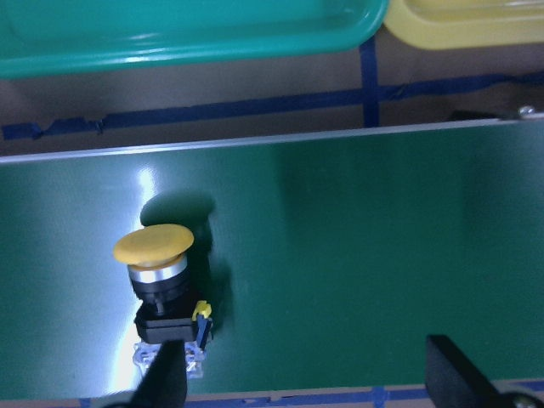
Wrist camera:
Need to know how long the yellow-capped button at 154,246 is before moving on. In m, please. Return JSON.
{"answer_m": 0.038}
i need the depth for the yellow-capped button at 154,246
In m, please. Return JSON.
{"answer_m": 0.191}
